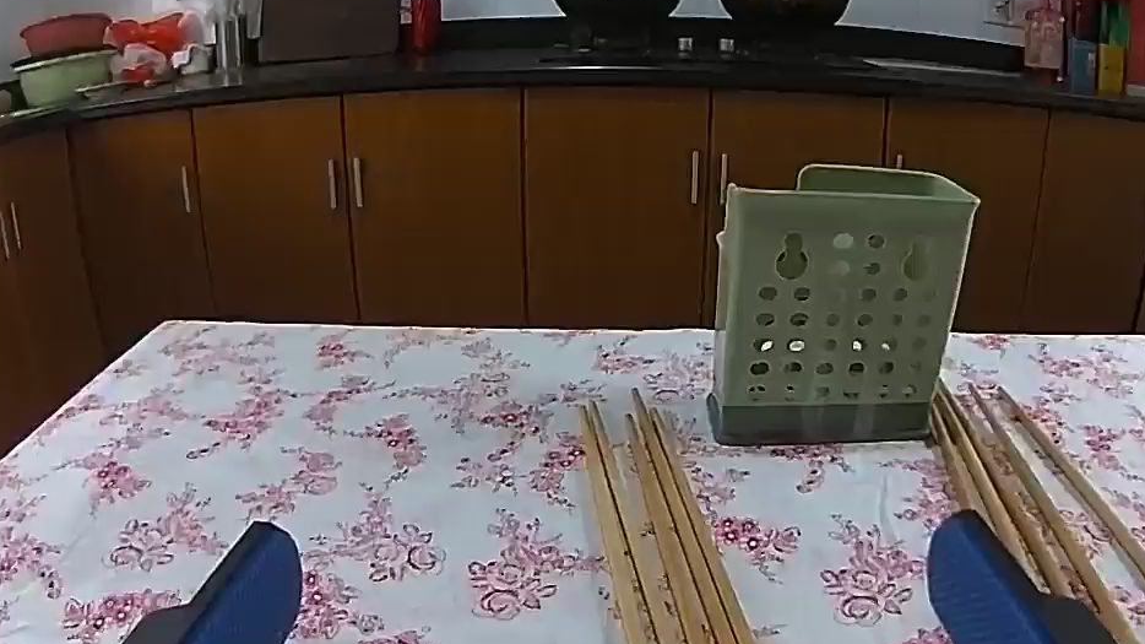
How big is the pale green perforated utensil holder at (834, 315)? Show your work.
Physical span ≈ 15.6 cm
Edge pixels: (833, 442), (852, 166)
Apparent span = sqrt((852 - 833)^2 + (442 - 166)^2) = 277 px
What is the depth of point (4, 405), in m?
1.232
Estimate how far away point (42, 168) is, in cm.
135.4
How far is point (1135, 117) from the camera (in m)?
1.466
